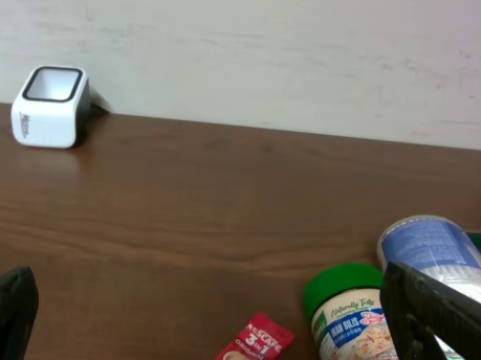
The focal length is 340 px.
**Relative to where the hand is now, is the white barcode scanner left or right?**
Left.

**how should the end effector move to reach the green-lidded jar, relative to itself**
Right by 93 mm, down by 104 mm, forward by 98 mm.

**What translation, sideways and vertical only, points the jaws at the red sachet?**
Right by 45 mm, down by 152 mm.

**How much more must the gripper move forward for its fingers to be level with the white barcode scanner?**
385 mm.

